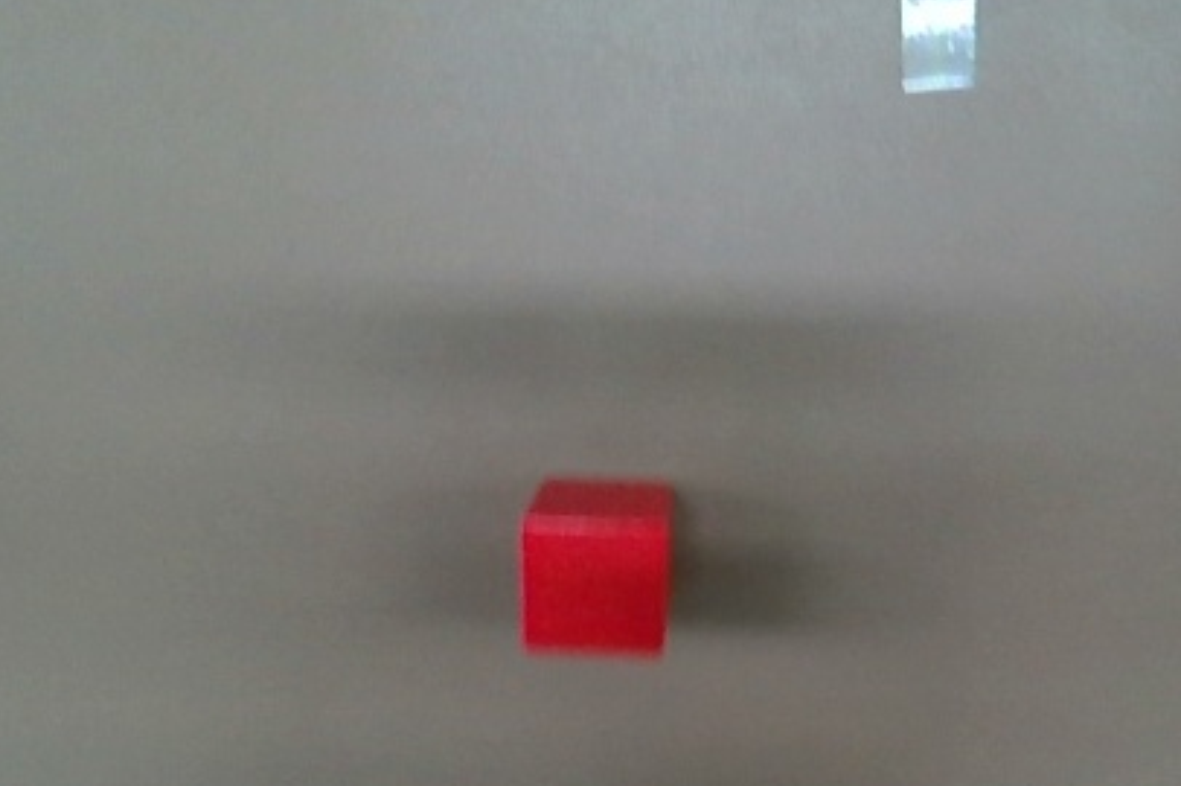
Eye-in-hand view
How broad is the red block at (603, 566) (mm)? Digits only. 50
